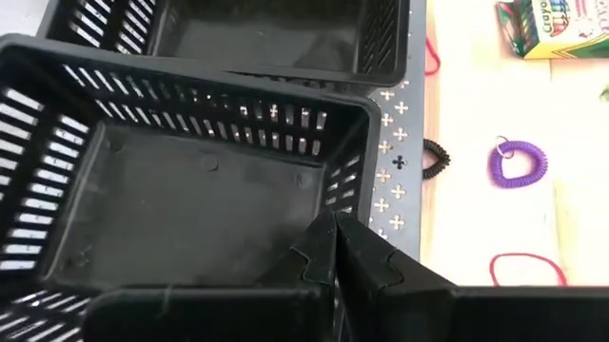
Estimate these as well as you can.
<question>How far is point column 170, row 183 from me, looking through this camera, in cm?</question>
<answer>It's about 16.4 centimeters away.</answer>
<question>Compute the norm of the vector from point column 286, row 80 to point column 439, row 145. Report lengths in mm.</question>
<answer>Approximately 218 millimeters.</answer>
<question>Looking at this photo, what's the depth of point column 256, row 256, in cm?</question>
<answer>Around 15.5 centimeters.</answer>
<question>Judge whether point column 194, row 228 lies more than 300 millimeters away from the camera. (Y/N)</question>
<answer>N.</answer>
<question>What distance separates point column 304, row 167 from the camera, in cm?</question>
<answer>16.5 centimeters, roughly.</answer>
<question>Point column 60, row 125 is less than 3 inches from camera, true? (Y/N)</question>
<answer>N.</answer>
